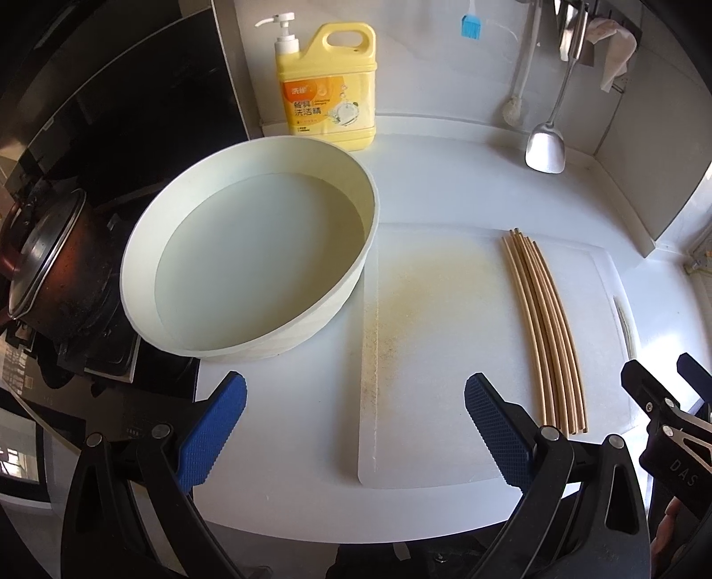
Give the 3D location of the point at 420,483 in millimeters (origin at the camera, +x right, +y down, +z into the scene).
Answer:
(53, 153, 184)

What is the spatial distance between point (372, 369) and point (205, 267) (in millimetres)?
212

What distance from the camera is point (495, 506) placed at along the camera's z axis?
16.7 centimetres

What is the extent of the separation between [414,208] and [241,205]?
22.2 centimetres

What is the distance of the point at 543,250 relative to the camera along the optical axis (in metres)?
0.289

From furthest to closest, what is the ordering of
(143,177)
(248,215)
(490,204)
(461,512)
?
(143,177)
(490,204)
(248,215)
(461,512)

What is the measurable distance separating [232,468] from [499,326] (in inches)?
11.51

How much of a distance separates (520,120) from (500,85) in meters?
0.080

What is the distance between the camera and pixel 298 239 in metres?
0.285

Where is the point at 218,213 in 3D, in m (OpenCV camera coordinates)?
(-0.180, -0.111, 0.313)

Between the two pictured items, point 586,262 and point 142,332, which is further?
point 586,262

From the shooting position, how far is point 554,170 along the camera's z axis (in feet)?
1.225

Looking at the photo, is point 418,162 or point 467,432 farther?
point 418,162

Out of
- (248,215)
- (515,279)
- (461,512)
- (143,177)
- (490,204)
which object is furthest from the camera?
(143,177)

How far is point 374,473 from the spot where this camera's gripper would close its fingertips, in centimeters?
12.5

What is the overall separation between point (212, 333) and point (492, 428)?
0.243m

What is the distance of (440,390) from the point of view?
22.0 cm

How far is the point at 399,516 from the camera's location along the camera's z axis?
6.91 inches

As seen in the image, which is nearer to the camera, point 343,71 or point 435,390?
point 435,390

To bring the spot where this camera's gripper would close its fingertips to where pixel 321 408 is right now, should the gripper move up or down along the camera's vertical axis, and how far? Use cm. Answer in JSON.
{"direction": "down", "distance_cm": 6.2}

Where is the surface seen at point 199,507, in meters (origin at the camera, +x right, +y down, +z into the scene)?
(-0.154, 0.206, 0.176)

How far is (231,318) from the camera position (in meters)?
0.244

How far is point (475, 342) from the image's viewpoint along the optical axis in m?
0.238

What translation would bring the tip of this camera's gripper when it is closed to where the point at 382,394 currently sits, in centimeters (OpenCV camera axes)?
(2.3, 4.7, 9.1)

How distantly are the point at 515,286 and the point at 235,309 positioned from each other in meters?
0.295

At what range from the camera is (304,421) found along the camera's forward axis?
220 mm

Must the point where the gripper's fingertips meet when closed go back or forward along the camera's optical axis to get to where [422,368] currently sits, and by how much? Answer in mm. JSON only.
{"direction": "forward", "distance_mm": 100}
